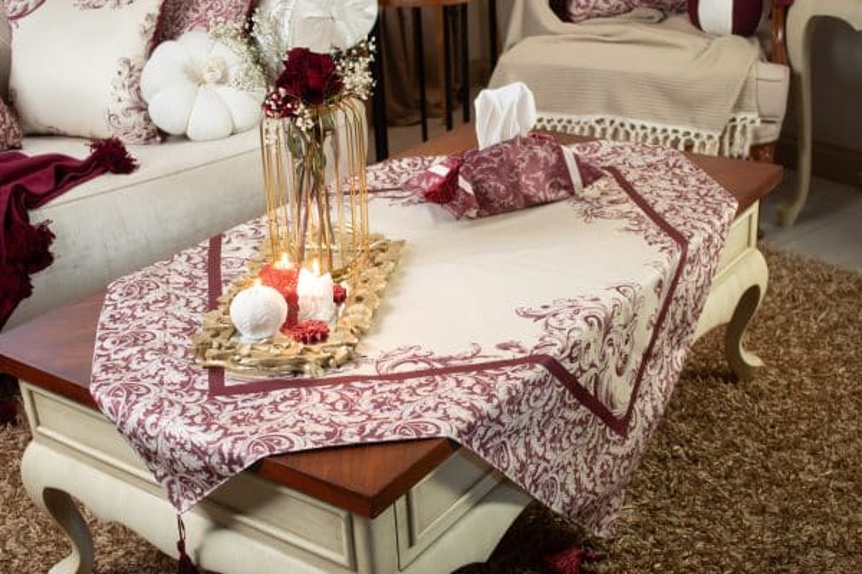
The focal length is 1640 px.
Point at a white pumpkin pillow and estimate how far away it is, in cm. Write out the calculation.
Location: (203, 86)
Opposite edges: (141, 76), (265, 95)
Apparent size = sqrt((265 - 141)^2 + (95 - 76)^2) = 125 px
Real size: about 30.5 cm
Distance from the camera = focal length * real size / apparent size = 1640 * 30.5 / 125 = 400.2 cm
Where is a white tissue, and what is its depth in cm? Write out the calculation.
Location: (503, 114)
Opposite edges: (476, 137), (529, 91)
Apparent size = sqrt((529 - 476)^2 + (137 - 91)^2) = 70 px
Real size: about 14.7 cm
Distance from the camera = focal length * real size / apparent size = 1640 * 14.7 / 70 = 344.4 cm
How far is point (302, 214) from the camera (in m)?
3.087
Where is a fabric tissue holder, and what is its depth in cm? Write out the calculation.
Location: (504, 162)
Opposite edges: (408, 188), (569, 149)
Apparent size = sqrt((569 - 408)^2 + (188 - 149)^2) = 166 px
Real size: about 33.8 cm
Distance from the camera = focal length * real size / apparent size = 1640 * 33.8 / 166 = 333.9 cm
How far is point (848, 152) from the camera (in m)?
5.017
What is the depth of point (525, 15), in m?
4.794
